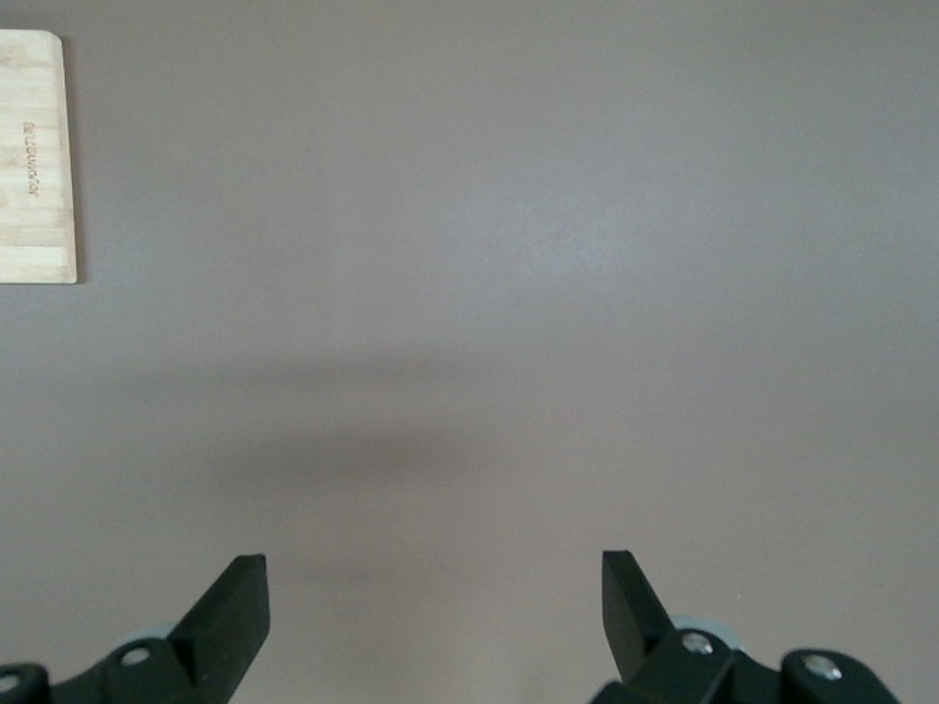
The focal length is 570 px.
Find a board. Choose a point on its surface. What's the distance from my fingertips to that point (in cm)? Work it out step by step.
Where the fingertips would meet: pixel (435, 560), depth ≈ 16.4 cm
Board: pixel (37, 154), depth ≈ 54.8 cm
Ahead = object depth - fingertip depth = 54.8 - 16.4 = 38.4 cm
Right of the fingertips ≈ -41.4 cm
Down from the fingertips ≈ -25.4 cm
Total distance = √(ahead² + right² + down²) = √(38.4² + (-41.4)² + (-25.4)²) = 61.9 cm
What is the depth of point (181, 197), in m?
0.569
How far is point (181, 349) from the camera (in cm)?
58.6
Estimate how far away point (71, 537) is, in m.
0.607
